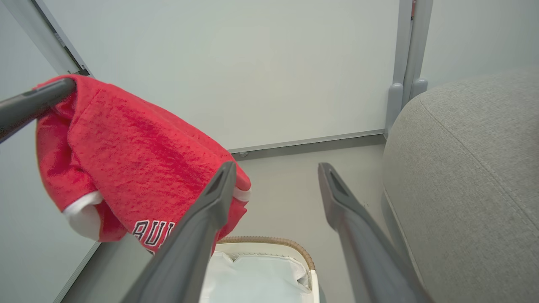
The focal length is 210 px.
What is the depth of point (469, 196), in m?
0.225
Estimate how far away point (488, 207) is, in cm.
20.3
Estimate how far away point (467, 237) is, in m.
0.216
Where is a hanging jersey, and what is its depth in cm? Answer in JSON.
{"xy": [126, 160], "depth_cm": 16.3}
